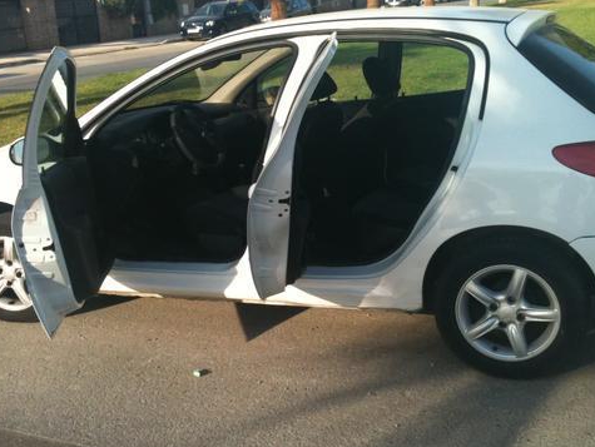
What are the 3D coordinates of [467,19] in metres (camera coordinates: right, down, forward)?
(0.79, -0.95, 3.59)

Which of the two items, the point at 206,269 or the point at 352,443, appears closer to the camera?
the point at 352,443

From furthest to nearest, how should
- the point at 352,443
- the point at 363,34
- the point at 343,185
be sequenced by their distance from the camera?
the point at 343,185
the point at 363,34
the point at 352,443

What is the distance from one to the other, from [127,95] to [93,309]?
1.35 meters

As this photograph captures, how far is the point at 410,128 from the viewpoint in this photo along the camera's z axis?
4692mm

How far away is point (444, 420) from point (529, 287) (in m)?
0.71

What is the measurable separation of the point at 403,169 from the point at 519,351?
4.71 feet

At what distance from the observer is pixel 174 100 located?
4.84 meters

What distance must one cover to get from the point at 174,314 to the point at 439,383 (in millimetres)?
1669

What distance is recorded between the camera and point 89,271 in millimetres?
3763

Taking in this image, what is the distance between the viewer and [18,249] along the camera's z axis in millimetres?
3410

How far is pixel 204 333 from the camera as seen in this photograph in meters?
4.26

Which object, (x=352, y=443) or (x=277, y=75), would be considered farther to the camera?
(x=277, y=75)

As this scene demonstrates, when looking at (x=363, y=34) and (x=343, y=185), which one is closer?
(x=363, y=34)

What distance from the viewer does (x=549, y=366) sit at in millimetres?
3493

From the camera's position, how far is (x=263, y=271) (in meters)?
3.62

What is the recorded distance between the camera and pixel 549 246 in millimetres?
3356

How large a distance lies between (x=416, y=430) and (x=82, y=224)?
183 cm

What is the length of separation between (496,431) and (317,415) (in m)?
0.76

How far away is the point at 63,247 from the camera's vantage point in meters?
3.59

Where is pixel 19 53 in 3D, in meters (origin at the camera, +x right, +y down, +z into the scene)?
(-11.28, -6.91, 31.54)

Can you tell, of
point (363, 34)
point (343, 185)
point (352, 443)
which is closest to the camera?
point (352, 443)

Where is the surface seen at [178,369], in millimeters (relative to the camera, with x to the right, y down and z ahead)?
(-595, 733, 3890)
